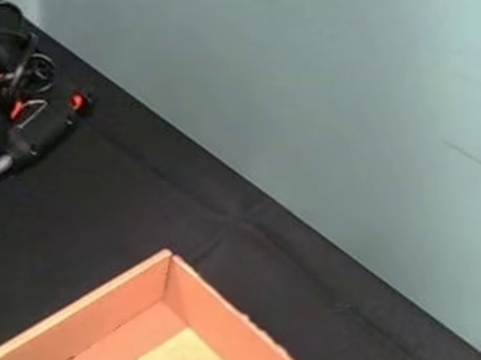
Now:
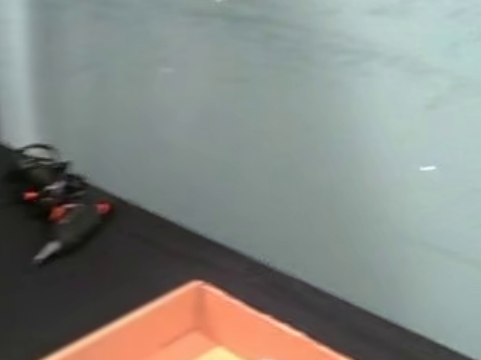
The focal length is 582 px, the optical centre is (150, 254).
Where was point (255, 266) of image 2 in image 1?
[256, 203]
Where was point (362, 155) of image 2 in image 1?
[425, 34]
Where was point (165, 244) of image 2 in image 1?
[150, 159]
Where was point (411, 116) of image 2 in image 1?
out of view
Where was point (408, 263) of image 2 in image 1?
[451, 176]
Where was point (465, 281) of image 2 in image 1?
out of view
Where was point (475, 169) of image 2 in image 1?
out of view
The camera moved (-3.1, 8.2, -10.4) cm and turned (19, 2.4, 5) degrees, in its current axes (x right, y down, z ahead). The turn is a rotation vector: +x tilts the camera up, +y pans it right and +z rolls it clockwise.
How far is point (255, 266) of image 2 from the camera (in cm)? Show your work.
In image 1: (256, 203)
Lens distortion: small
Corrected for the turn = (256, 203) rotated by (-19, -2.4, -5) degrees = (237, 390)
Parallax in y = 390 − 266 = 124 px
Pixels from centre = 390 − 254 = 136 px
Depth = (focal length × move down − pixels from centre × move ahead) ÷ parallax = (582 × 8.2 − 136 × (-10.4)) ÷ 124 = (4772.4 − (-1414.4)) ÷ 124 = 6186.8 ÷ 124 = 49.9 cm
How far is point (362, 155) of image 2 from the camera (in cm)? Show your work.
In image 1: (425, 34)
Lens distortion: small
Corrected for the turn = (425, 34) rotated by (-19, -2.4, -5) degrees = (368, 219)
Parallax in y = 219 − 155 = 64 px
Pixels from centre = 219 − 254 = -35 px
Depth = (focal length × move down − pixels from centre × move ahead) ÷ parallax = (582 × 8.2 − (-35) × (-10.4)) ÷ 64 = (4772.4 − 364) ÷ 64 = 4408.4 ÷ 64 = 68.9 cm
